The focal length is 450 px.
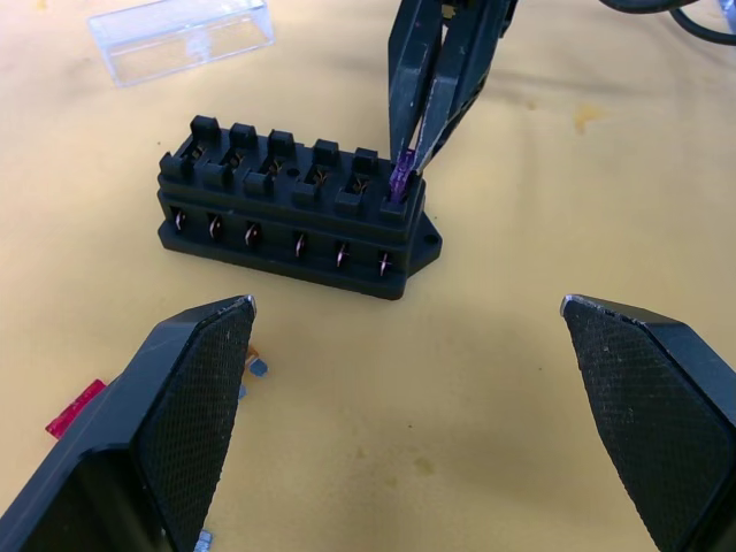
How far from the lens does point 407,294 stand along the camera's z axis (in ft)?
0.539

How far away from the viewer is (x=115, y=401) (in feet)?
0.197

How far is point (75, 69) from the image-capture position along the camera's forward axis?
24.1 centimetres

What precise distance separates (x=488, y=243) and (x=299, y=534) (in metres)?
0.119

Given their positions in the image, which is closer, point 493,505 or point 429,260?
point 493,505

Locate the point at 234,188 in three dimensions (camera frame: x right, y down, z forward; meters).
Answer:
(-0.047, -0.031, 0.159)

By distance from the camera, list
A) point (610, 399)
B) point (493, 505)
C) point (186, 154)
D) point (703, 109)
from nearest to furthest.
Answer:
point (610, 399) < point (493, 505) < point (186, 154) < point (703, 109)

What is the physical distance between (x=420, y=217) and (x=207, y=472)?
0.119 meters

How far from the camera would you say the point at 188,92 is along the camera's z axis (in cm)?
23.0

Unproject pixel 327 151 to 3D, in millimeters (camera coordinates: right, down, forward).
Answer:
(-14, -43, 158)

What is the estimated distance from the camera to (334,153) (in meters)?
0.159

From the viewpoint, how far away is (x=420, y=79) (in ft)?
0.474

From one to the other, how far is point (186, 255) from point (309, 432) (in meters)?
0.085

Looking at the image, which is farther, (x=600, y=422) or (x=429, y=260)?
(x=429, y=260)

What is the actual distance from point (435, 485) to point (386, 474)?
0.014 meters

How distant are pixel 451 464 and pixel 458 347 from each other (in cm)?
3.7

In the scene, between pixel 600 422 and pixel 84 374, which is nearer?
pixel 600 422

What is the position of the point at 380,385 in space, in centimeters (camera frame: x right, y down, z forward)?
(0.4, 3.5, 14.3)

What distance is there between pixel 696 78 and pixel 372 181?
21.9cm

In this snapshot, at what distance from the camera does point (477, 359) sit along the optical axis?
0.483ft

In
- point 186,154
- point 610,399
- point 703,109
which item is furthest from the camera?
point 703,109

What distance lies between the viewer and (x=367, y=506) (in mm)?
122

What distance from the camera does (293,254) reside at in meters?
0.164
